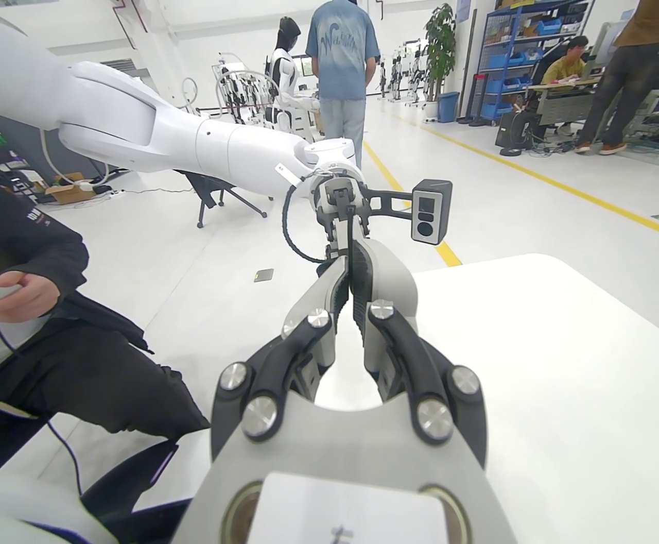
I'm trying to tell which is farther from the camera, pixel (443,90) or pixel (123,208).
pixel (443,90)
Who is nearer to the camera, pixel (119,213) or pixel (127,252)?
pixel (127,252)
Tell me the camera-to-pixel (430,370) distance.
7 cm
